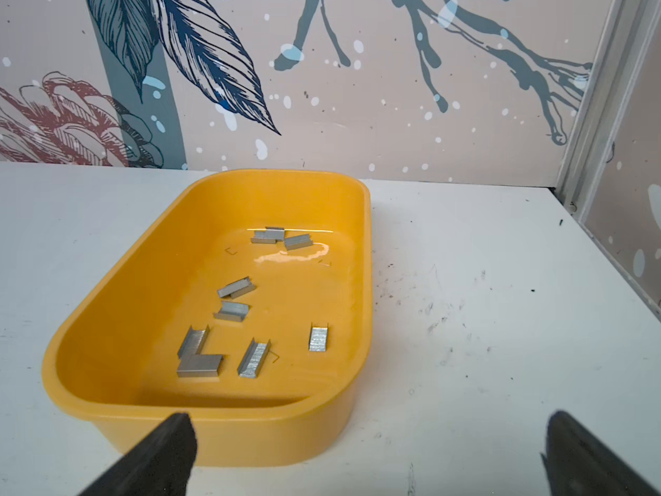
Question: Could you work out the full three-part move from my fingertips to the yellow tray at (214, 440)? Report lengths in centimetres. Answer in JSON. Use signs: + is right and up and forward.
Answer: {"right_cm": -7.0, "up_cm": -6.9, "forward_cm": 4.4}

Question: For the next grasp on the staples at (254, 357), shift left or shift right? Answer in JSON.
Answer: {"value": "left"}

Question: Suppose you drive the end effector forward by 20 centimetres. Would you still come up short of the staples at (254, 357)? Answer in JSON.
Answer: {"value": false}

